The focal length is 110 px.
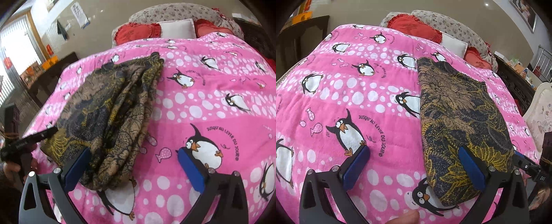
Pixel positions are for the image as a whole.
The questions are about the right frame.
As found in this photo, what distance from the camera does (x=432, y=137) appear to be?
117mm

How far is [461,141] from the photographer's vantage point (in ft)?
0.392

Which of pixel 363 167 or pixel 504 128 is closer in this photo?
pixel 363 167

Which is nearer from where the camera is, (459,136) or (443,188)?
(443,188)

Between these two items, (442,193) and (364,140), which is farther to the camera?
(364,140)

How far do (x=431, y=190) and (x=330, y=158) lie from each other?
11.3 centimetres

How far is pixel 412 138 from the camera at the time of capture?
0.132 m

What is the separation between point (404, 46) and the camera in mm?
256

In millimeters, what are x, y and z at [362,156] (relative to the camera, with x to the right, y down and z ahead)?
(-48, 38, 86)

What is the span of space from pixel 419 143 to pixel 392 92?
93mm

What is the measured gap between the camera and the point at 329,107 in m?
0.110

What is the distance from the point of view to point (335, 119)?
106 millimetres

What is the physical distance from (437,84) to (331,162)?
0.641ft

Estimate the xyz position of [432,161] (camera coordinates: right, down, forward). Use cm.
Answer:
(1.9, 4.6, 10.0)

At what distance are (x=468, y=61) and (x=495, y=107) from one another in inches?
32.21

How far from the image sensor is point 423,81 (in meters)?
0.182

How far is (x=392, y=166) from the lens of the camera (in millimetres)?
103
